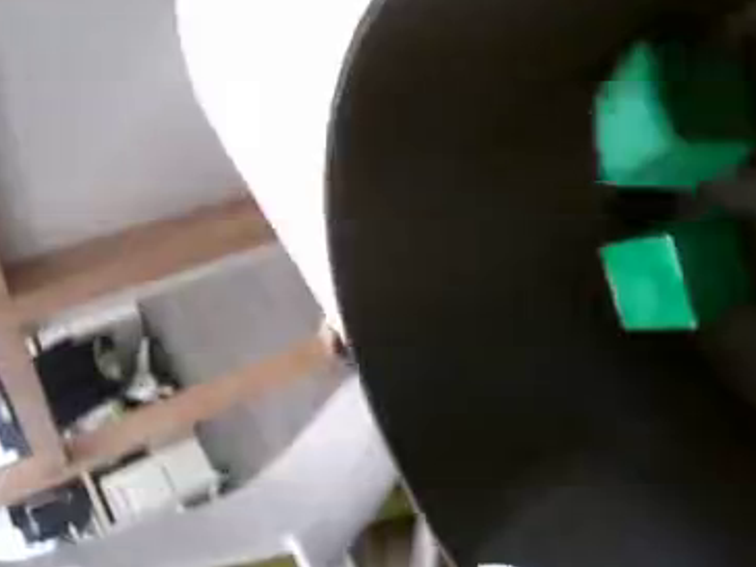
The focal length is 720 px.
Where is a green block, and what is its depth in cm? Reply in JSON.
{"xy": [676, 102], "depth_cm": 14.5}
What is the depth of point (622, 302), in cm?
17.6
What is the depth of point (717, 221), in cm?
16.5
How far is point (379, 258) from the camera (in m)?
0.165
